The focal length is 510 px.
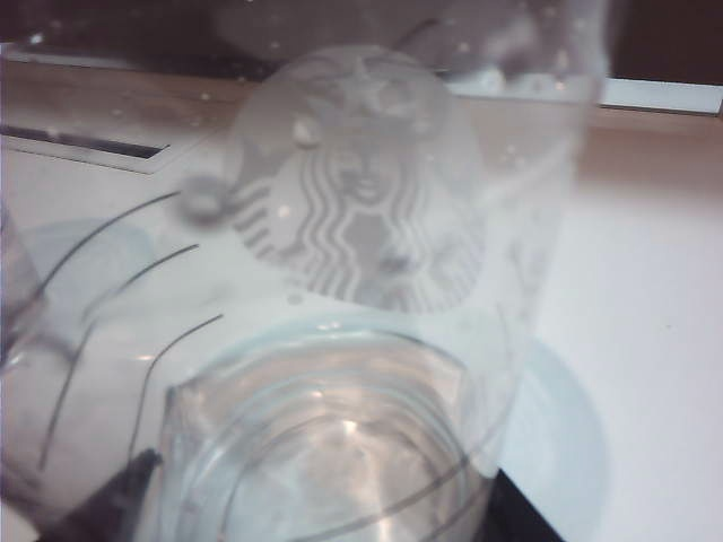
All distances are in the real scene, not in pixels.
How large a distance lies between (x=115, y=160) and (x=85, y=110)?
11.2cm

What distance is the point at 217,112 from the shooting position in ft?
1.190

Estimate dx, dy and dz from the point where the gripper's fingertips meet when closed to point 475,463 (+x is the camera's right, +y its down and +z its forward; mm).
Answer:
(38, 15, 43)

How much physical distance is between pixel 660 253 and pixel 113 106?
381mm

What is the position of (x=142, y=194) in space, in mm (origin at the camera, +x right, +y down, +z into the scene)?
(-123, -41, 283)

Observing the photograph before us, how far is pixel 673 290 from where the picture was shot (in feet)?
0.607

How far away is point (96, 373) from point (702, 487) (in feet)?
0.630

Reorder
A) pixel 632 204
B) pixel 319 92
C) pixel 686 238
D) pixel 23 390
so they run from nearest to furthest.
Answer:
pixel 23 390 → pixel 686 238 → pixel 632 204 → pixel 319 92

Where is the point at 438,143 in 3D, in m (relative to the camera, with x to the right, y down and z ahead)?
(0.042, -0.074, 0.302)

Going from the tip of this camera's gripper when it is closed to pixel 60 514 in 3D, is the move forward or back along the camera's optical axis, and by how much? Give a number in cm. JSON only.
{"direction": "forward", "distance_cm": 4.5}

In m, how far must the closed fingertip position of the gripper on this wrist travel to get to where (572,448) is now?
0.079

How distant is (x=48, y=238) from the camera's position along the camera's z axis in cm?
25.5

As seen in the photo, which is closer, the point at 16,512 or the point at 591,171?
the point at 16,512

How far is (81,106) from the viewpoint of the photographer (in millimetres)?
400

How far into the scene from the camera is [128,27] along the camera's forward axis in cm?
41.2

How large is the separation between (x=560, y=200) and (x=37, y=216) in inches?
10.46

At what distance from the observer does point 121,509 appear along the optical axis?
80 millimetres

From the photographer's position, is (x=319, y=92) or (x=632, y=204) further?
(x=319, y=92)

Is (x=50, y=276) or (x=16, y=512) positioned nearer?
(x=16, y=512)

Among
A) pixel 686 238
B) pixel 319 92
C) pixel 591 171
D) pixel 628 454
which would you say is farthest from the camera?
pixel 319 92

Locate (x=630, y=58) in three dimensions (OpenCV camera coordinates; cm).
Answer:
(14.4, -11.6, 28.3)

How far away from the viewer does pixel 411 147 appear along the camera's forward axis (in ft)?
0.998

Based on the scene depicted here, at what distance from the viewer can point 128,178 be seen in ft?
0.977

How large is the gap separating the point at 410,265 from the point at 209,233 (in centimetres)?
10.6

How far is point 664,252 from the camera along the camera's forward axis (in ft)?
0.664

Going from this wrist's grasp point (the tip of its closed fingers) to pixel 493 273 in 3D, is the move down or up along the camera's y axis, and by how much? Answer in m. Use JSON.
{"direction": "up", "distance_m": 0.035}

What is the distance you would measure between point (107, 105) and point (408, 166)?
25.6cm
